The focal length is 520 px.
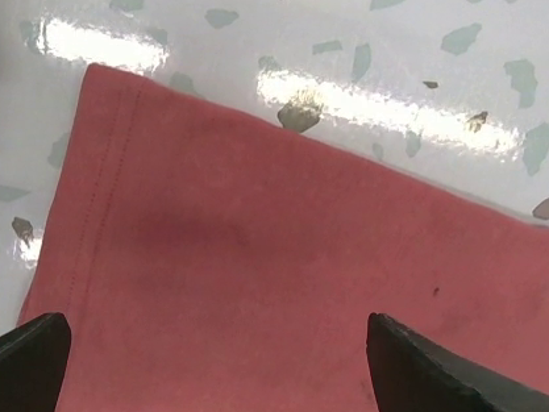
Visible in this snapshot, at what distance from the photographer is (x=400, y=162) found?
7.96 inches

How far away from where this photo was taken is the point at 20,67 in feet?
0.593

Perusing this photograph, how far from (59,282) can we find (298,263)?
0.095 metres

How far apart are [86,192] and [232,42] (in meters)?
0.077

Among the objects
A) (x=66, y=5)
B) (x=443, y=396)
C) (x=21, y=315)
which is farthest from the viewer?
(x=21, y=315)

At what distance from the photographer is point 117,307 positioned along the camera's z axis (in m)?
0.201

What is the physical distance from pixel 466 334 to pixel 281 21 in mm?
148

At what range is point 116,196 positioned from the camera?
193mm

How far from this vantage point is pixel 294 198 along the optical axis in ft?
0.657

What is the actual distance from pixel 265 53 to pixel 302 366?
0.127 meters

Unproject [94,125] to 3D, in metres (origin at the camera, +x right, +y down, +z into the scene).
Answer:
(-0.066, -0.029, 0.186)

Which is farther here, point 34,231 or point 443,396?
point 34,231

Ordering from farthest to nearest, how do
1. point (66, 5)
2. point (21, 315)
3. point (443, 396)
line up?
point (21, 315) → point (66, 5) → point (443, 396)

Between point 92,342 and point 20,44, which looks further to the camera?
point 92,342

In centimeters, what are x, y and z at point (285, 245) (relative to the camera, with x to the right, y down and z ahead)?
(0.4, 1.6, 20.4)

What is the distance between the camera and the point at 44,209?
19.2cm

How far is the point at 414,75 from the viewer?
19.6 centimetres

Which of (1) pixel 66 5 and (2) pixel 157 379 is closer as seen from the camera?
(1) pixel 66 5

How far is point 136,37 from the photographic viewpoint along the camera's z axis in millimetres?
183

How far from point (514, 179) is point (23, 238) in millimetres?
194

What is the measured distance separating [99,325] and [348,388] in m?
0.109

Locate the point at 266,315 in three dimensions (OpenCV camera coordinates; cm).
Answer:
(-0.3, 4.5, 20.9)

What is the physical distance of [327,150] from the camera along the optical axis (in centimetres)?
19.8
